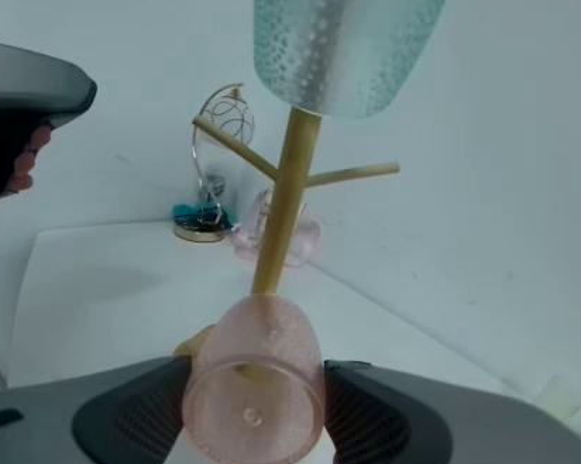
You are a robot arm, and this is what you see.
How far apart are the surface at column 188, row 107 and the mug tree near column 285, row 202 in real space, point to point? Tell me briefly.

Looks like 57.8 cm.

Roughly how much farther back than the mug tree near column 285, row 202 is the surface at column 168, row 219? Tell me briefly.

I'd say 44.7 cm.

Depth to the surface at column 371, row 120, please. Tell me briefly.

45.4 cm, roughly.

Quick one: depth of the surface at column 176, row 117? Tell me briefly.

Approximately 50.8 cm.

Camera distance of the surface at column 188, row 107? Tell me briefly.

52.1 cm or so.

